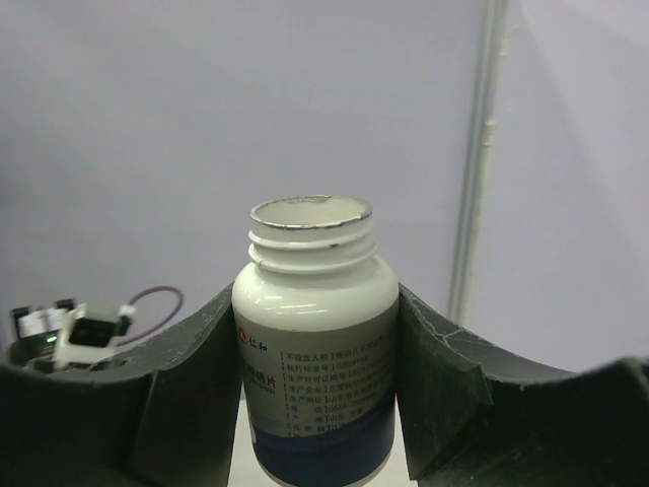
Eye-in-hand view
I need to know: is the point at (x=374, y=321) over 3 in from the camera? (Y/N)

Y.

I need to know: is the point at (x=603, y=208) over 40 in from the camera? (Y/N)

N.

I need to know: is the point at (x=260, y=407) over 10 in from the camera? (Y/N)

N.

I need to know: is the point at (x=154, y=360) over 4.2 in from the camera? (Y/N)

N.

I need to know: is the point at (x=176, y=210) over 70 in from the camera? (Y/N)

N.

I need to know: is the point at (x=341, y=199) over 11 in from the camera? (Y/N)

N.

